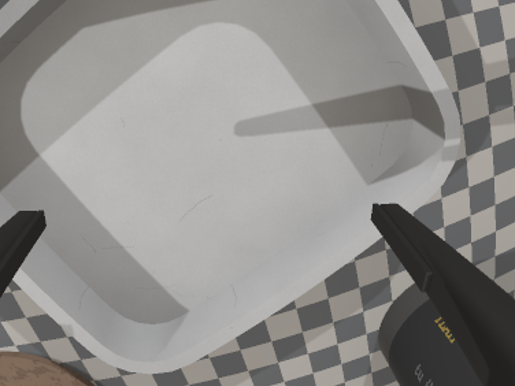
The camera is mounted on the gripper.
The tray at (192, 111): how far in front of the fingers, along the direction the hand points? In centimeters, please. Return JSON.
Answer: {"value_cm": 5.3}
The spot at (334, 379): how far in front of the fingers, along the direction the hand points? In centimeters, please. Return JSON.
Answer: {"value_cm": 5.1}
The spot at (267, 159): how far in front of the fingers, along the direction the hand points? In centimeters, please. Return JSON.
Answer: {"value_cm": 5.3}
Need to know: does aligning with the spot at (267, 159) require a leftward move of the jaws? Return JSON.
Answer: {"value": false}
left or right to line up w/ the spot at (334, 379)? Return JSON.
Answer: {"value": "right"}
